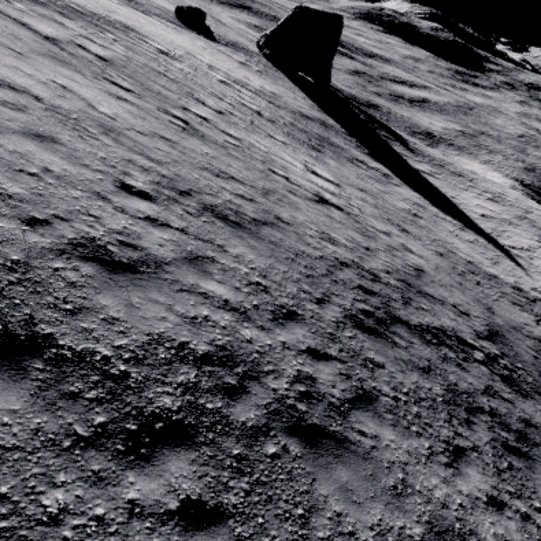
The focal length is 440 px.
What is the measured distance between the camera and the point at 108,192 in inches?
351

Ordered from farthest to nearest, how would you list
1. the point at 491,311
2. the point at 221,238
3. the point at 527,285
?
1. the point at 527,285
2. the point at 491,311
3. the point at 221,238

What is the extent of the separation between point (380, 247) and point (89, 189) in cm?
1004

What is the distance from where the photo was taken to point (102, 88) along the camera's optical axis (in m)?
13.6

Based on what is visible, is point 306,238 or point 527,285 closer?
point 306,238

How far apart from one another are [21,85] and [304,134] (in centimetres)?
1630

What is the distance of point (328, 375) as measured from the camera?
7.91m

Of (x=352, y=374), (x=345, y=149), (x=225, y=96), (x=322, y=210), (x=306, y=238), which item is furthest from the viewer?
(x=345, y=149)

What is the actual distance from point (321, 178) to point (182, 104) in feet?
20.1

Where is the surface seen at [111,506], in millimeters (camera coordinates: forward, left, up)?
(4266, 1649, -2448)

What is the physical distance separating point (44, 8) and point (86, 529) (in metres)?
20.4

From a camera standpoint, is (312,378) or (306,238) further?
(306,238)

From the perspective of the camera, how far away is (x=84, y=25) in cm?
1929

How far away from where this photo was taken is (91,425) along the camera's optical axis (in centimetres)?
483

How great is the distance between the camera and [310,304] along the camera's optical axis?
9.66 metres

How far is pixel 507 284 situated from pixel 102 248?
20780mm

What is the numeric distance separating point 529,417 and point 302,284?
23.4 ft

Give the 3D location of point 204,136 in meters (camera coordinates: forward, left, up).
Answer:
(15.04, 2.21, 4.38)

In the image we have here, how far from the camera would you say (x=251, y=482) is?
17.5 feet

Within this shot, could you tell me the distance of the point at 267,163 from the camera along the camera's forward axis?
1626 centimetres

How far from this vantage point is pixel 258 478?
543cm

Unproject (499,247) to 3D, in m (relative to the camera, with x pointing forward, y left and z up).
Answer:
(27.29, -13.80, 1.27)

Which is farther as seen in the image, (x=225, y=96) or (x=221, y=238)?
(x=225, y=96)
